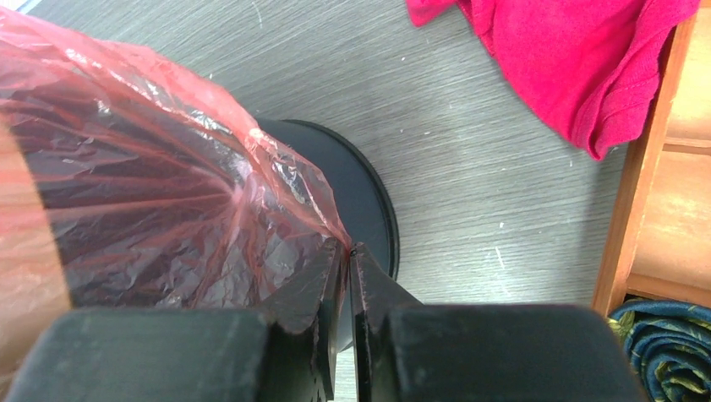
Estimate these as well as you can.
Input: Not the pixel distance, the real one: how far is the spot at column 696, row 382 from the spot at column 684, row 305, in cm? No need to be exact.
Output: Straight line: 6 cm.
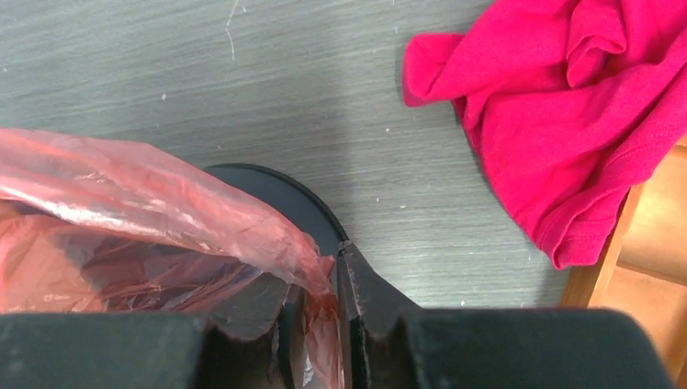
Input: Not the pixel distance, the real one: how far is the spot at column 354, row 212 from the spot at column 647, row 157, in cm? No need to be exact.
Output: Straight line: 20 cm.
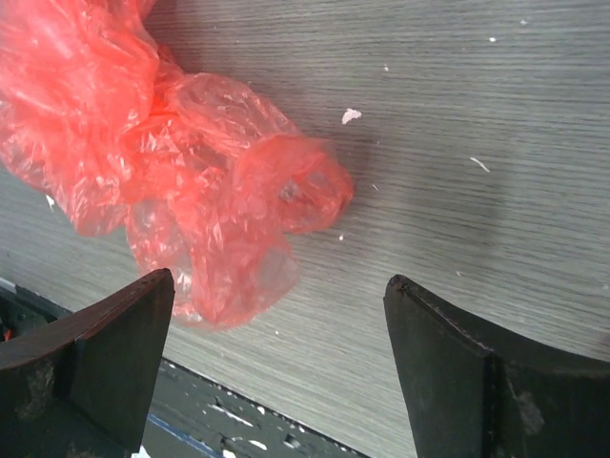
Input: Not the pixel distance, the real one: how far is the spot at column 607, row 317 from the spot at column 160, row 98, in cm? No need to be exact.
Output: Straight line: 22 cm.
